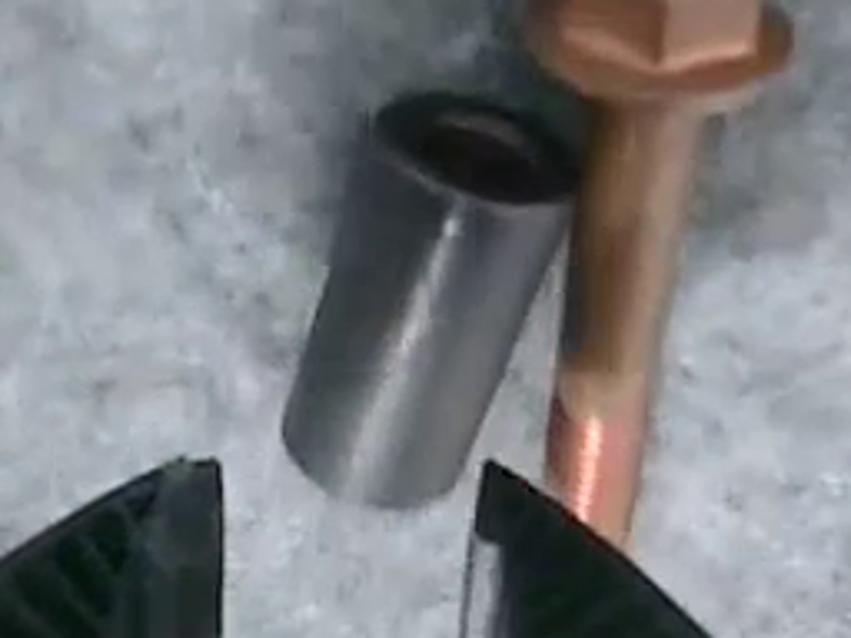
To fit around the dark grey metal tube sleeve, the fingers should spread 17 mm.
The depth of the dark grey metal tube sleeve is 125 mm.
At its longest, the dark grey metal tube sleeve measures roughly 39 mm.
